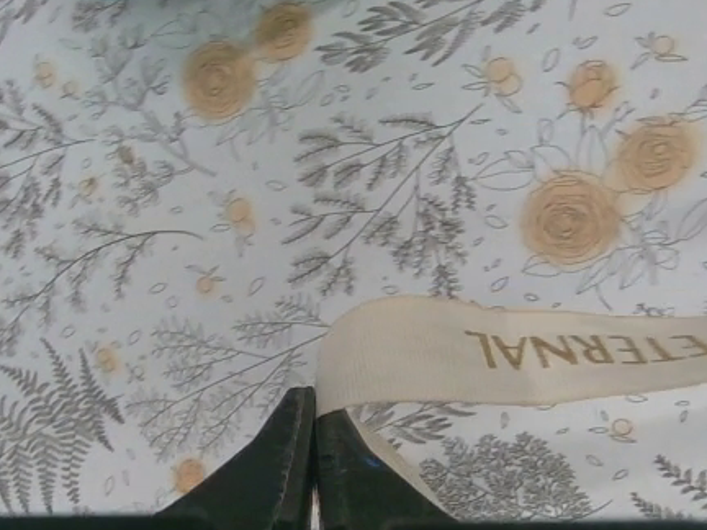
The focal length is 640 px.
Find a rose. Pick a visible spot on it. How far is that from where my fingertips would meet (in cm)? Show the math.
Where the fingertips would meet: at (315, 406), depth ≈ 14.9 cm
Rose: at (571, 220), depth ≈ 27.5 cm
Ahead = object depth − fingertip depth = 27.5 − 14.9 = 12.6 cm
Right of the fingertips ≈ 10.9 cm
Down from the fingertips ≈ -6.4 cm
Distance = √(ahead² + right² + down²) = √(12.6² + 10.9² + (-6.4)²) = 17.8 cm
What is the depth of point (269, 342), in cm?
32.8
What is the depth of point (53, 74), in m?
0.353
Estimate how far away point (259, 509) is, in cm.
8.0
